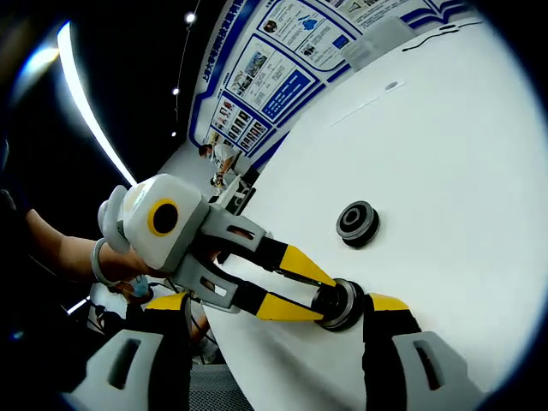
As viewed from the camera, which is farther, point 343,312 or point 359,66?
point 359,66

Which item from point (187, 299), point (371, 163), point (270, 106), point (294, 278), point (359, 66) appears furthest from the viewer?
point (270, 106)

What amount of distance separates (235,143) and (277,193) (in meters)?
3.354

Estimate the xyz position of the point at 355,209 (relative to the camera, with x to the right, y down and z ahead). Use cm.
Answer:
(7.4, -0.3, 16.1)

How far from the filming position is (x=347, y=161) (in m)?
0.270

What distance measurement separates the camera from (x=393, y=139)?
19.6 centimetres

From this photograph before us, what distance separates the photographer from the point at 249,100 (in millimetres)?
2355

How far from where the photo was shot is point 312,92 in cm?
188.0

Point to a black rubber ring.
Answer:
(357, 223)

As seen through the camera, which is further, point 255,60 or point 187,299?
point 255,60

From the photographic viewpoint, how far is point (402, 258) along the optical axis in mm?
111

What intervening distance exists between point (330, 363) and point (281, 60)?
8.056 ft

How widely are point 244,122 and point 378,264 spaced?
3197mm

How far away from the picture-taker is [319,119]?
60.9cm

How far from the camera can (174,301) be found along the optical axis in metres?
0.090

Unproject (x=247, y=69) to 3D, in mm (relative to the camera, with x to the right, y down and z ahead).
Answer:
(-396, -1913, 1863)

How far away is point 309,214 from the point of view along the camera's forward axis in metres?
0.269

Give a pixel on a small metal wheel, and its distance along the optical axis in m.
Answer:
(341, 304), 0.113 m

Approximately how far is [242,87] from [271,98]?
47.4 centimetres
